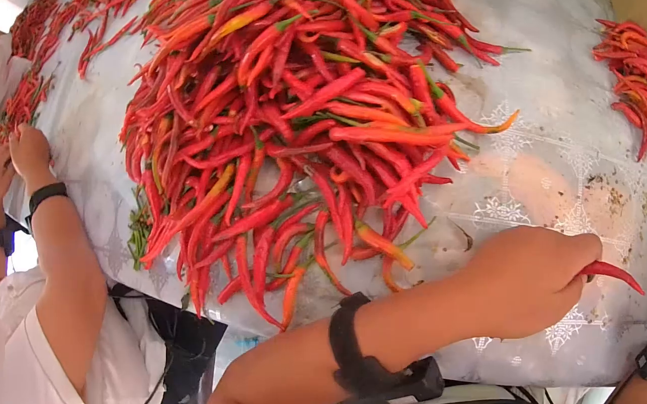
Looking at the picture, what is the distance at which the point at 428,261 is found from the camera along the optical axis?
9.59 inches

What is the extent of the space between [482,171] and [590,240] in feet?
0.37

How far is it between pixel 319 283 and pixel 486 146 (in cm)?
19.1

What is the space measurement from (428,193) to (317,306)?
0.454ft

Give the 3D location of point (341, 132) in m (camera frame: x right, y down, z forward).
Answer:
(0.012, -0.050, 0.217)

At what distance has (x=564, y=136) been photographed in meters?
0.23

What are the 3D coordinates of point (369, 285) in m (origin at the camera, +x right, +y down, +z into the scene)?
(0.038, 0.070, 0.251)

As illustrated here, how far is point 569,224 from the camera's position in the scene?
0.724 feet

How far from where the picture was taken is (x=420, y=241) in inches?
9.65

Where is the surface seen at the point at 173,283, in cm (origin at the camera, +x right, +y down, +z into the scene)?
(-16.4, 8.2, 29.7)

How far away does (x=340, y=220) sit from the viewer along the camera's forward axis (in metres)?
0.25

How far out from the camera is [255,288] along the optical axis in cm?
25.6

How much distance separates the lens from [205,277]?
0.28 m

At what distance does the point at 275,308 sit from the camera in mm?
270

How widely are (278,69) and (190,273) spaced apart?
8.04 inches

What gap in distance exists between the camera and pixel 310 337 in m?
0.21
